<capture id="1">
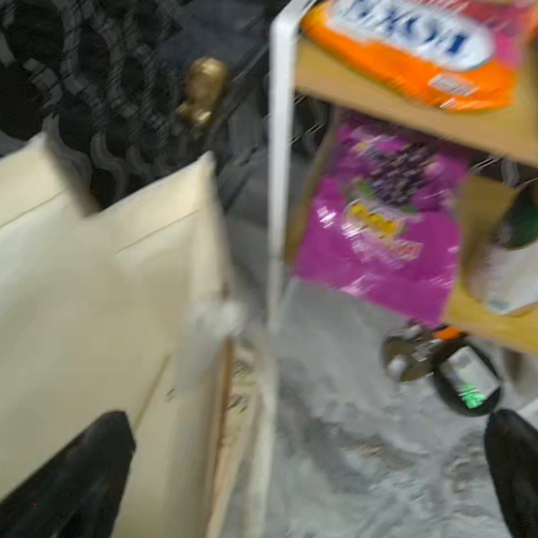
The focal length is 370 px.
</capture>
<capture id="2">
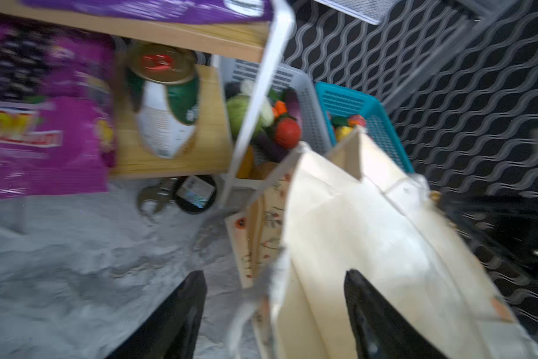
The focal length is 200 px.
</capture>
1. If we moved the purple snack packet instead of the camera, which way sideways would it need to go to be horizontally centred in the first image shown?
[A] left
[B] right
A
